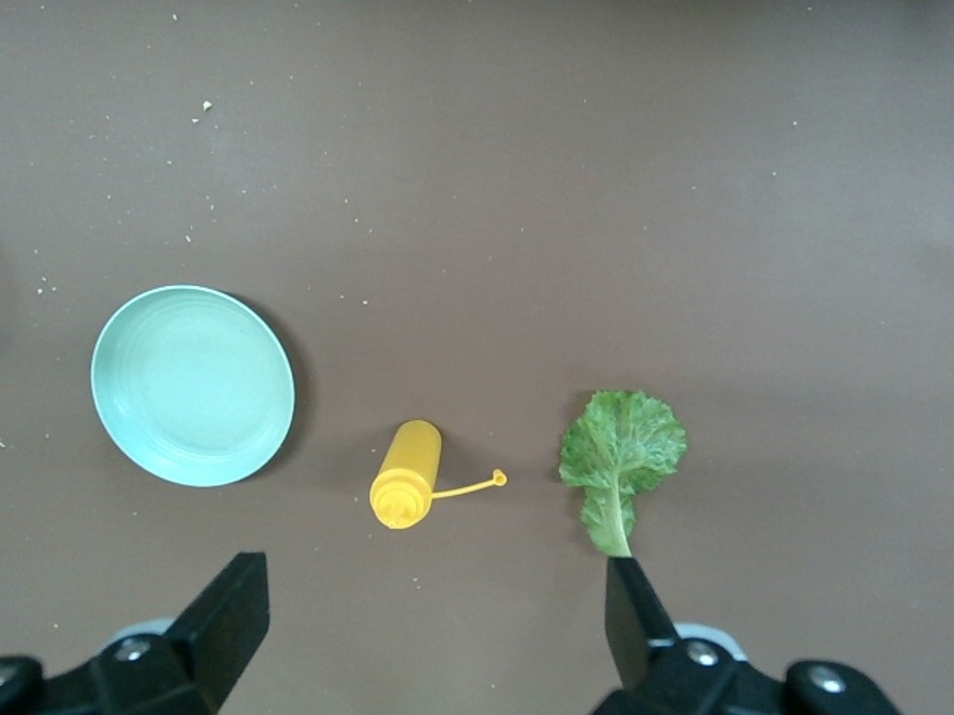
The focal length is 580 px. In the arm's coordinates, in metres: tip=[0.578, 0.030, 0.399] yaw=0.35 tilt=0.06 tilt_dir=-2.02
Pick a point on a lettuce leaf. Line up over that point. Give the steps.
Lettuce leaf: pixel (623, 446)
Spot straight below the gripper: (482, 356)
Offset right in the picture ≈ 0.135 m
Offset up in the picture ≈ -0.087 m
Picture right, in the arm's axes = (cos(yaw), sin(yaw)) = (cos(0.35), sin(0.35)) = (0.939, 0.343)
Picture up, in the arm's axes = (-sin(yaw), cos(yaw)) = (-0.343, 0.939)
Move = offset right · picture right + offset up · picture up = 0.135 · (0.939, 0.343) + (-0.087) · (-0.343, 0.939) = (0.157, -0.035) m
New position = tip + move = (0.578, 0.030) + (0.157, -0.035) = (0.735, -0.005) m
Distance to move = √(0.157² + (-0.035)²) = 0.161 m
Lined up already (within 0.02 m)? 0.161 ≥ 0.02, so no
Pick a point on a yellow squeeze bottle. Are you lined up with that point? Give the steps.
Yellow squeeze bottle: pixel (403, 490)
Spot straight below the gripper: (482, 356)
Offset right in the picture ≈ -0.056 m
Offset up in the picture ≈ -0.077 m
Picture right, in the arm's axes = (cos(yaw), sin(yaw)) = (cos(0.35), sin(0.35)) = (0.939, 0.343)
Picture up, in the arm's axes = (-sin(yaw), cos(yaw)) = (-0.343, 0.939)
Move = offset right · picture right + offset up · picture up = -0.056 · (0.939, 0.343) + (-0.077) · (-0.343, 0.939) = (-0.026, -0.092) m
New position = tip + move = (0.578, 0.030) + (-0.026, -0.092) = (0.552, -0.062) m
Distance to move = √((-0.026)² + (-0.092)²) = 0.096 m
Lined up (within 0.02 m)? 0.096 ≥ 0.02, so no
